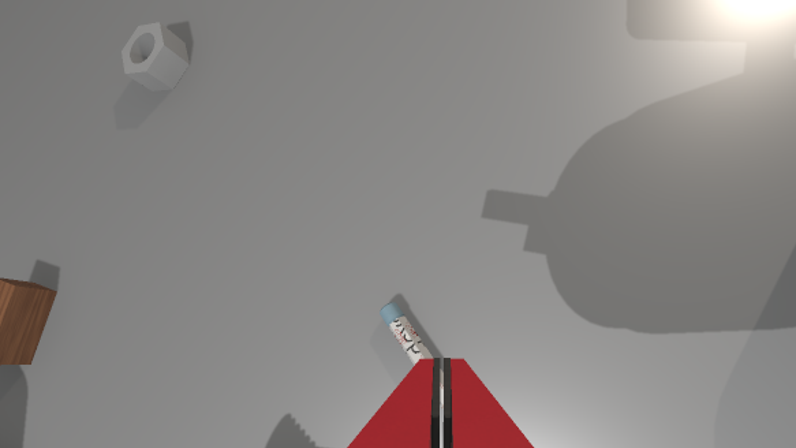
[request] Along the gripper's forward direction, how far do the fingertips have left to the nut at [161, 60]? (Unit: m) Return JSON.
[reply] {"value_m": 0.227}
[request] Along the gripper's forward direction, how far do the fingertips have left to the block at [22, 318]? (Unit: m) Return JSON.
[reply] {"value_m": 0.157}
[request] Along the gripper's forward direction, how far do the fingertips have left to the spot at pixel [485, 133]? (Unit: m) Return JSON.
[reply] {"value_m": 0.132}
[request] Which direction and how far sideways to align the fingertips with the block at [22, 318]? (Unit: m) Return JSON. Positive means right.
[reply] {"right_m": -0.300}
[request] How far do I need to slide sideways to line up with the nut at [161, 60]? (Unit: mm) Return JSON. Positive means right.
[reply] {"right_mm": -199}
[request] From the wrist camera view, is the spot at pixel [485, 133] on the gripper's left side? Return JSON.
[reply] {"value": false}
